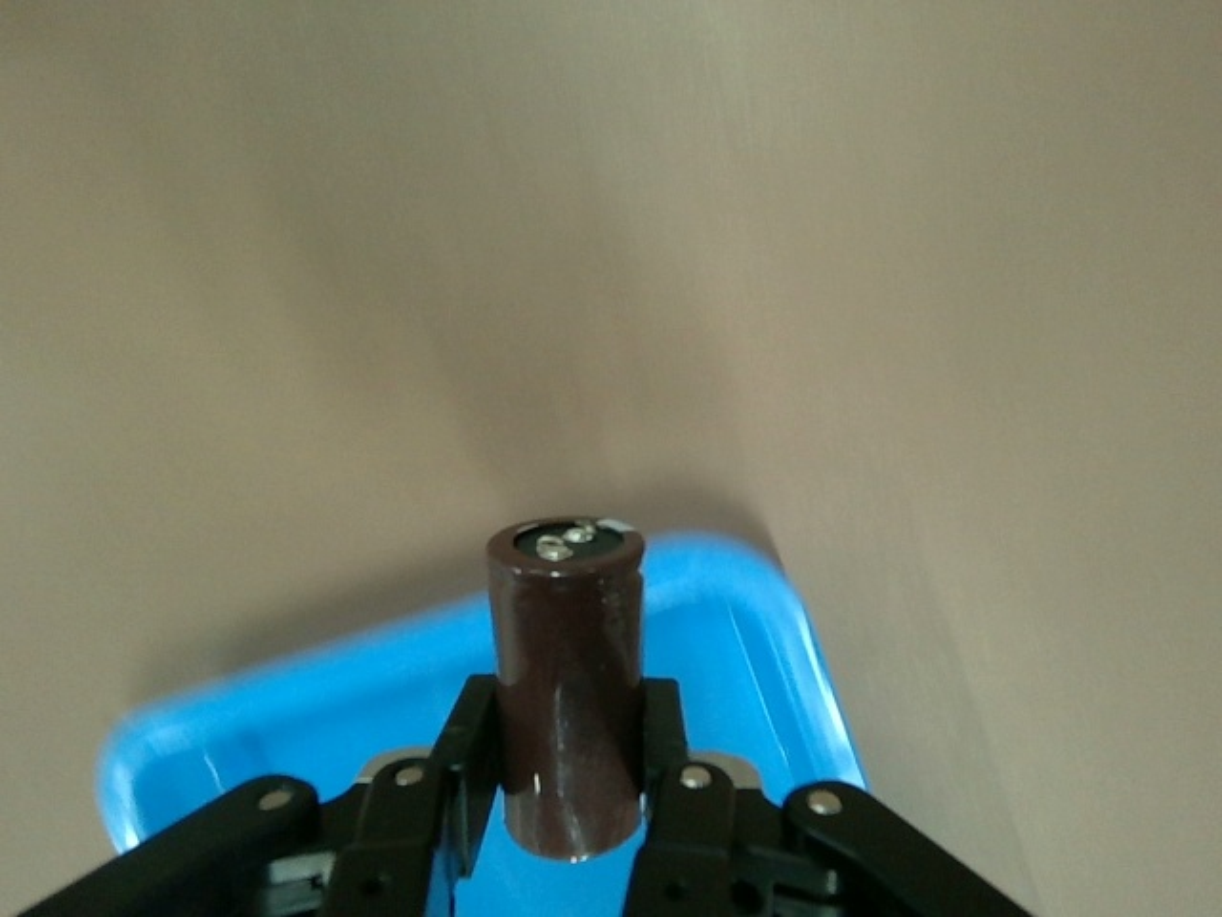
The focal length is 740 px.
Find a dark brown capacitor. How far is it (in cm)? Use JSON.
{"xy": [562, 574], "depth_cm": 13.0}
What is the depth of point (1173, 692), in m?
0.240
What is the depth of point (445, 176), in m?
0.248
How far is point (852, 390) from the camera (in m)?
0.240
